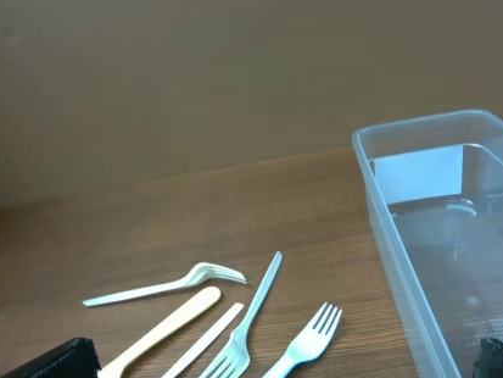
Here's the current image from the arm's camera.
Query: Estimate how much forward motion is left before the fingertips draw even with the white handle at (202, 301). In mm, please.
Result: about 223 mm
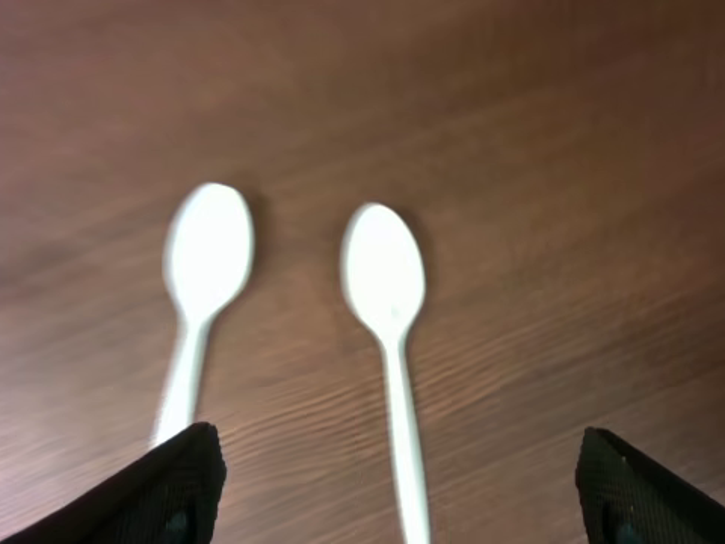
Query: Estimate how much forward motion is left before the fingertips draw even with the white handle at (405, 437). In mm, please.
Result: about 106 mm
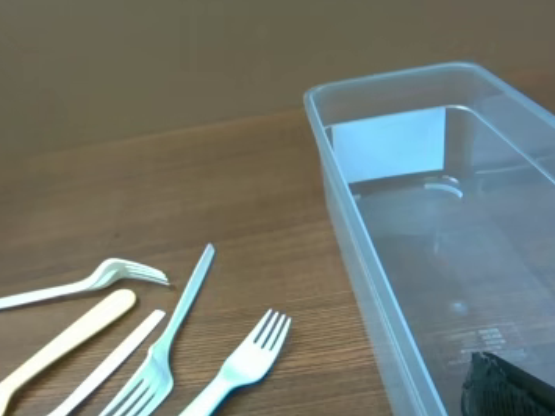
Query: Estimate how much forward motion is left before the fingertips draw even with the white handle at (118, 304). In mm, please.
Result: about 225 mm
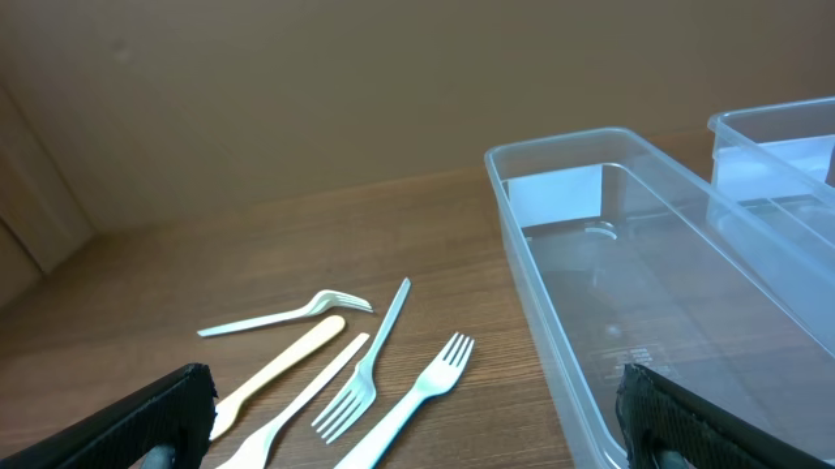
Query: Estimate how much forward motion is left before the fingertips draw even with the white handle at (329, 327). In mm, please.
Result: about 225 mm
